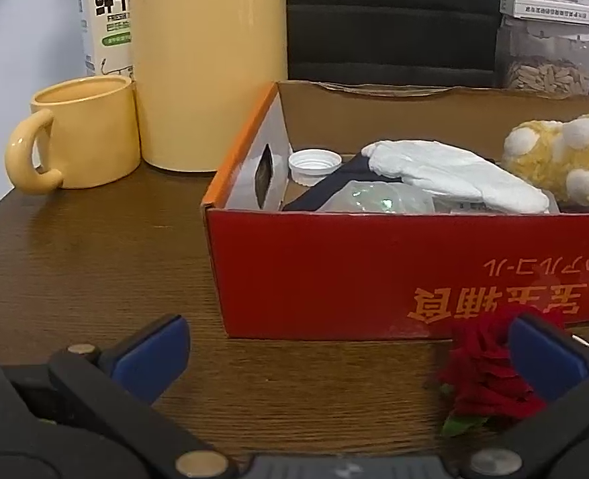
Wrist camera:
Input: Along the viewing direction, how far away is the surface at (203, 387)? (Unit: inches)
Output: From the viewpoint of this photo, the surface at (203, 387) is 8.5 in away.
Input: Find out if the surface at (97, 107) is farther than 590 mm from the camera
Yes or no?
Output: No.
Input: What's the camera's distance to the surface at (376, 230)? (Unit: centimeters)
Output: The depth of the surface at (376, 230) is 19.9 cm.
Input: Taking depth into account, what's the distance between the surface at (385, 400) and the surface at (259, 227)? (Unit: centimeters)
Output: The distance from the surface at (385, 400) to the surface at (259, 227) is 9.0 cm.
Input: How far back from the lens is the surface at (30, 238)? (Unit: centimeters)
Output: The surface at (30, 238) appears at a camera distance of 33.4 cm.
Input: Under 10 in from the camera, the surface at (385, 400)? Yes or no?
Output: Yes.
